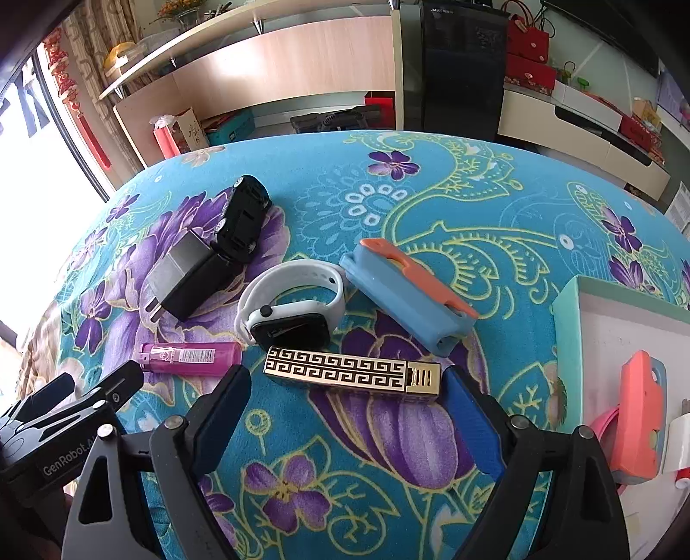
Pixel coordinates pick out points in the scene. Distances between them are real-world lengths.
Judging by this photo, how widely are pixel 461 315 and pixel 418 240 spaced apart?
6.5 cm

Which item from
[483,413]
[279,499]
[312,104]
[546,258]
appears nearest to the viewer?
[483,413]

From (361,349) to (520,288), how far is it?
0.347 feet

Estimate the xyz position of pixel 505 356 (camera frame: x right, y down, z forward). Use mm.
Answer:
(87, 32, 121)

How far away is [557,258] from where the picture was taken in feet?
0.469

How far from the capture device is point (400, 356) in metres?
0.131

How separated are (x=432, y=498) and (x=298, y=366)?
3.56 inches

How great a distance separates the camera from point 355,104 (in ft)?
3.782

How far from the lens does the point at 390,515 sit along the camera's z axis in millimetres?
88

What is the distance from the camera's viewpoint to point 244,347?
14.1cm

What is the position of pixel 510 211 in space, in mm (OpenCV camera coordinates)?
(128, -65, 166)

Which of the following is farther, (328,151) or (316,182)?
(328,151)

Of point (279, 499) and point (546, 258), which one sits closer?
point (279, 499)

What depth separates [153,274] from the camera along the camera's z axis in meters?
0.152

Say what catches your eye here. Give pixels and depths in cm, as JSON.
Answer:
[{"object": "floral cloth", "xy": [345, 496], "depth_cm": 9.6}]

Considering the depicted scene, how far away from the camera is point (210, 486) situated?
9.7 centimetres

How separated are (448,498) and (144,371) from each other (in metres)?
0.195

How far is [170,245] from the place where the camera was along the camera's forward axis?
0.648ft
